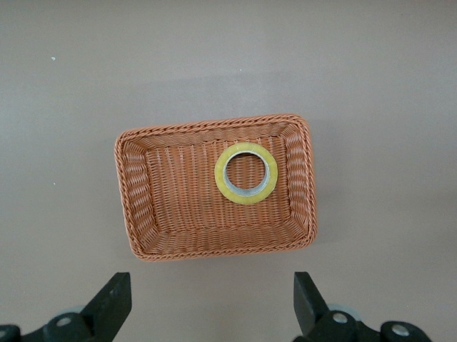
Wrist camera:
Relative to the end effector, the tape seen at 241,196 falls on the right.
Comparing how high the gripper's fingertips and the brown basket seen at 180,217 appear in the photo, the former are lower.
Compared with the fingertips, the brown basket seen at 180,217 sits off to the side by 3.6 in left.
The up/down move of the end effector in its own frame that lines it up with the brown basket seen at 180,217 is 2.4 in down.
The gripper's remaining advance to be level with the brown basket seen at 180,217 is 15.3 in.
